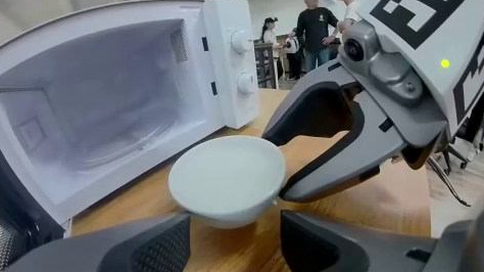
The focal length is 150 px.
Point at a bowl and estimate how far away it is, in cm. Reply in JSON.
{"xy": [226, 179], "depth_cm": 10.5}
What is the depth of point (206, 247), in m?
0.132
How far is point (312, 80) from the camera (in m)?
0.137
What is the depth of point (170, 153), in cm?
25.1
